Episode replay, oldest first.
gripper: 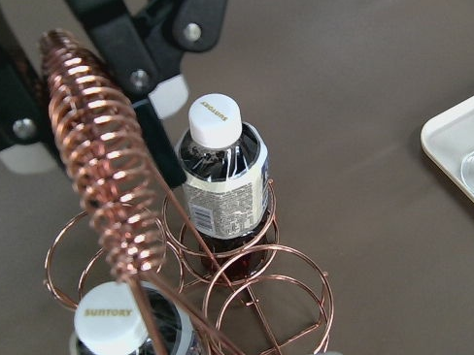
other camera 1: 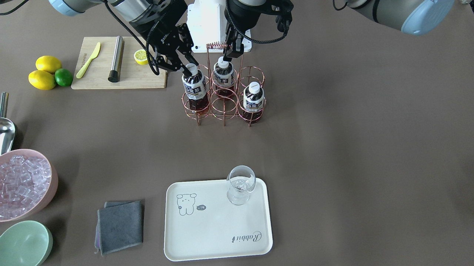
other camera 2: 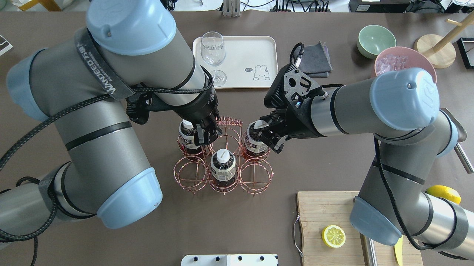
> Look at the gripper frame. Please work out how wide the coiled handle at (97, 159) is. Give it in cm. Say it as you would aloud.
two centimetres
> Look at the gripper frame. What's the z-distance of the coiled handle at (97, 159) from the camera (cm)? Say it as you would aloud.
eleven centimetres
